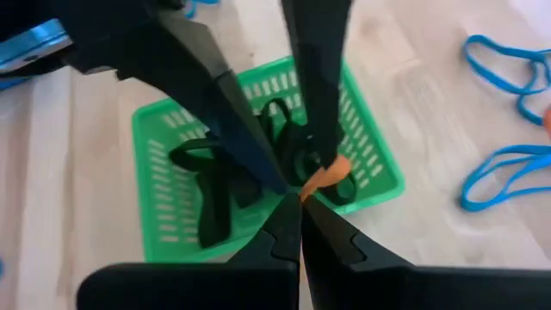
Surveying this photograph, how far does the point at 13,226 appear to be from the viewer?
242 mm

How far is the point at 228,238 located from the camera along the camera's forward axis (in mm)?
205

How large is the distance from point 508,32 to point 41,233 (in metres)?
0.435

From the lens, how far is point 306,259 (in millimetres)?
90

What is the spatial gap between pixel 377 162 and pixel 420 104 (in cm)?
9.3

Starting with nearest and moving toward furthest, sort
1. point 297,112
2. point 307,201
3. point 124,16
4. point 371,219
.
point 124,16 < point 307,201 < point 371,219 < point 297,112

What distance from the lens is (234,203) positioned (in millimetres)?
216

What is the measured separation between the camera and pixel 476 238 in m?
0.186

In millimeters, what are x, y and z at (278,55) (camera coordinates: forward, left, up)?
(265, -1, 96)

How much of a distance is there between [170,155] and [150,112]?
3.5 cm

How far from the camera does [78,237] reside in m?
0.230

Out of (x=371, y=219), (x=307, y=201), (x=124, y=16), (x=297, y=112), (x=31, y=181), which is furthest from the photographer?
(x=31, y=181)

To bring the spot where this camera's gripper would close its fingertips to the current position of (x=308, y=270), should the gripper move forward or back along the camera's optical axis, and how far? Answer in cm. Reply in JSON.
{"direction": "back", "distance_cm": 2.0}

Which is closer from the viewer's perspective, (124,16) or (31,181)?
(124,16)

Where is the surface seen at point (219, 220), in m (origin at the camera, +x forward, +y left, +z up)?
(0.200, 0.042, -0.046)

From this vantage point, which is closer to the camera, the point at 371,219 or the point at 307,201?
the point at 307,201

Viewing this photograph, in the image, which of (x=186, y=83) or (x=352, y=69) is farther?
(x=352, y=69)

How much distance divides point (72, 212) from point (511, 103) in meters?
0.371

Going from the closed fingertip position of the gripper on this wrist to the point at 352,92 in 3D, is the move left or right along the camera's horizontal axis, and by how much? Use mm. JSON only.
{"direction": "right", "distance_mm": 37}

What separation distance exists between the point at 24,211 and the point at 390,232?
30.9 centimetres

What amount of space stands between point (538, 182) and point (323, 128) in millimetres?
191

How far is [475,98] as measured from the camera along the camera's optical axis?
8.67 inches

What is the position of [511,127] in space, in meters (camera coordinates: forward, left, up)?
(0.208, -0.176, 0.022)

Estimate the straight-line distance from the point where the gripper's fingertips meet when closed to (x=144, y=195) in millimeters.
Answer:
112

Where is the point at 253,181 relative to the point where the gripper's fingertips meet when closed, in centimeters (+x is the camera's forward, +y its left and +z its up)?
(9.1, 2.8, 0.1)

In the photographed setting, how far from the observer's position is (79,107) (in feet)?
0.920

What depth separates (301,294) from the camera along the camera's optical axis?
0.190 metres
